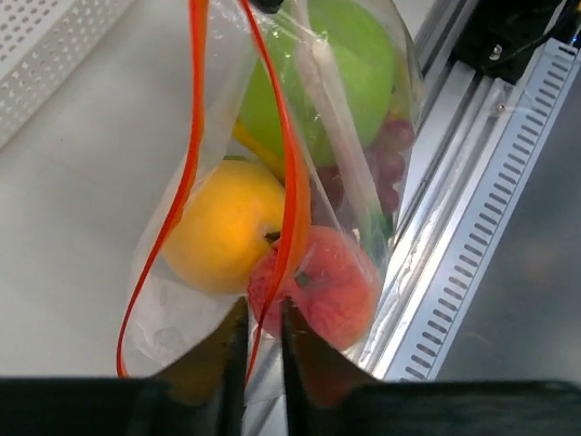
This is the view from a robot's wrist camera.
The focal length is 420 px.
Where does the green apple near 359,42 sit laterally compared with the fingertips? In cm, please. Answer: right 4 cm
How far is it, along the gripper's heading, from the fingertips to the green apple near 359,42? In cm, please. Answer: 12 cm
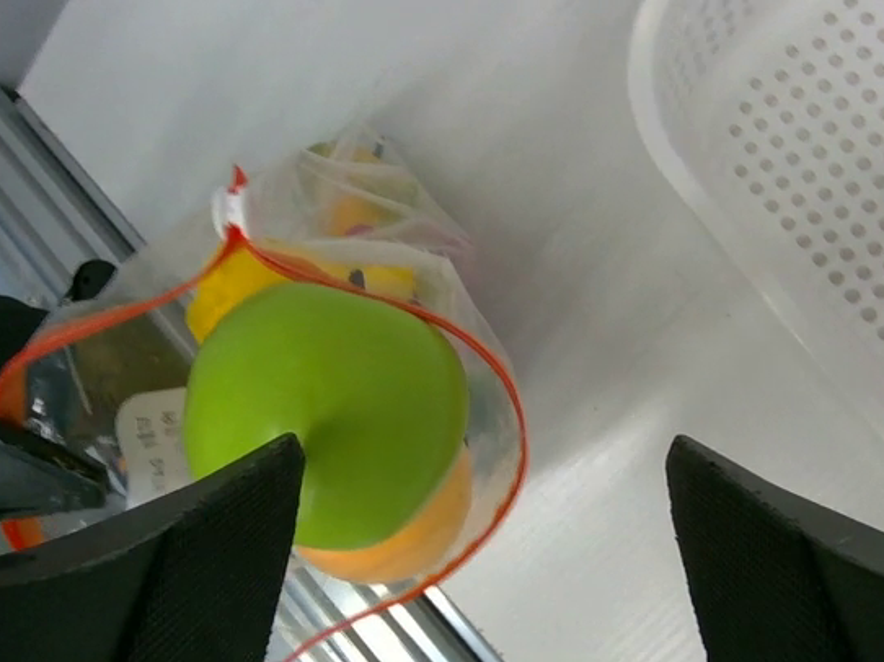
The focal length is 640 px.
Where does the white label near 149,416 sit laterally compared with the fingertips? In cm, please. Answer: left 11 cm
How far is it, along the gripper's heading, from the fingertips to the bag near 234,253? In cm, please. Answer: 7 cm
